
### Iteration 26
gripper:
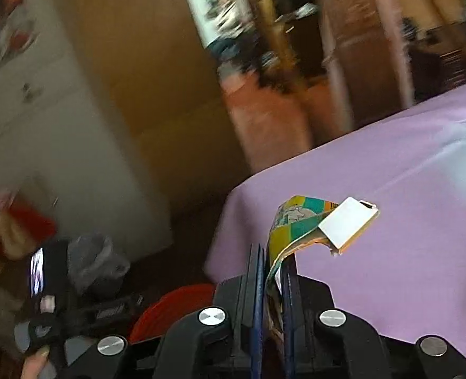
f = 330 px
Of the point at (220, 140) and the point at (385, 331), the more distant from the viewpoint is the point at (220, 140).

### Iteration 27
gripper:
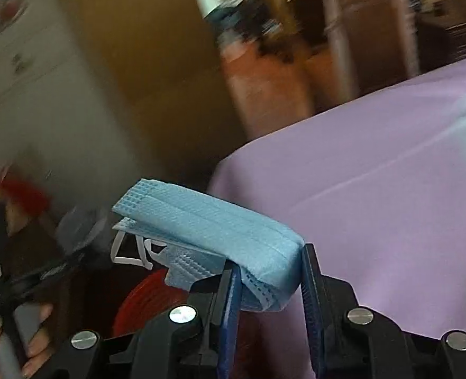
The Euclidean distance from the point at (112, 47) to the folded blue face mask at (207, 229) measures 5 feet.
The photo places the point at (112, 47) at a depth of 4 feet.
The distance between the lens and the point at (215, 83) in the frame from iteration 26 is 5 feet.
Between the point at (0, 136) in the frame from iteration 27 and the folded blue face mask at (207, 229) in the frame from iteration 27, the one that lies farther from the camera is the point at (0, 136) in the frame from iteration 27.
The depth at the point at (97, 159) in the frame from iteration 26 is 4 feet.
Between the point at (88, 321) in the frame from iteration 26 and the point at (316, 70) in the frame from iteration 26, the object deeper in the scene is the point at (316, 70) in the frame from iteration 26.
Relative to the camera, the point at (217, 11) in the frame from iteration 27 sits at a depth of 12 feet.
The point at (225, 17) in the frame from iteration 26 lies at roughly 13 feet from the camera.
